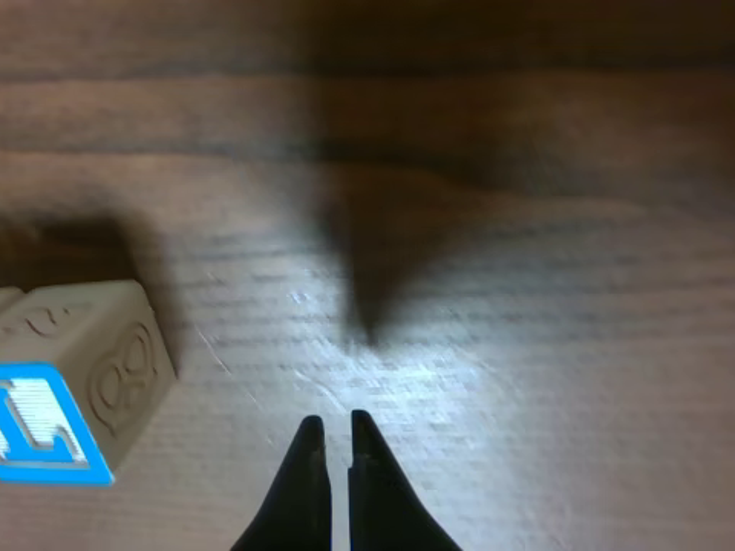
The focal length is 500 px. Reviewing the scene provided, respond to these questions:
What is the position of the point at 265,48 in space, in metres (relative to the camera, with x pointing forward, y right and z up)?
(0.082, -0.017, 0.038)

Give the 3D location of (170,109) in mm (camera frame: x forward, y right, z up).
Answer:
(88, -36, 31)

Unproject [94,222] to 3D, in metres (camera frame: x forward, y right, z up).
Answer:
(0.101, -0.058, 0.011)

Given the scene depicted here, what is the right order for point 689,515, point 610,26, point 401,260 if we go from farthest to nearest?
1. point 689,515
2. point 401,260
3. point 610,26

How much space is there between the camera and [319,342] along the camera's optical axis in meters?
0.109

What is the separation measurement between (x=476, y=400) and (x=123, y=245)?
8.4 centimetres

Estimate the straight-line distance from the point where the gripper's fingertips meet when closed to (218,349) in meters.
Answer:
0.036

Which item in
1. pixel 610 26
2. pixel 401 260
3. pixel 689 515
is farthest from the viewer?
pixel 689 515

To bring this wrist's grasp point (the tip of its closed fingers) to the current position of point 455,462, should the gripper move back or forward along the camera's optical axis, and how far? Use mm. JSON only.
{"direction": "forward", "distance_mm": 26}

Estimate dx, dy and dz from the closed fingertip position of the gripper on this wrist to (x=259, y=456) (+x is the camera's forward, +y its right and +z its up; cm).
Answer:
(3.3, -2.0, -1.3)

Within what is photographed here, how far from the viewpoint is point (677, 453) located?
112mm

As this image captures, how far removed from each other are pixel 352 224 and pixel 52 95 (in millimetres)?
62

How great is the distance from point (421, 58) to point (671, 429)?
0.299ft

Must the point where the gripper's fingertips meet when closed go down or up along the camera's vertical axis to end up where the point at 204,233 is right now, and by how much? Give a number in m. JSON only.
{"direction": "up", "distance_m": 0.043}

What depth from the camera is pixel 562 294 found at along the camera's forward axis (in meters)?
0.098

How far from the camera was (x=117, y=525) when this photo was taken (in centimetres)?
15.1

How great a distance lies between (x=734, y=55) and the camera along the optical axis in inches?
3.04

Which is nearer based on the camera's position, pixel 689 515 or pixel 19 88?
pixel 19 88

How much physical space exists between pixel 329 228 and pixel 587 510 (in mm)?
92

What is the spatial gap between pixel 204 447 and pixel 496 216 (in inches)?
3.73

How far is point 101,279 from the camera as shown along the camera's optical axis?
108 mm

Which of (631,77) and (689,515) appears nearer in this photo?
(631,77)

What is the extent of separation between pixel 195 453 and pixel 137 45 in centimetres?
10.0

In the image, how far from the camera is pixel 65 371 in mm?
83

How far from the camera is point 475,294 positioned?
100 millimetres

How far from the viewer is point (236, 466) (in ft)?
0.428
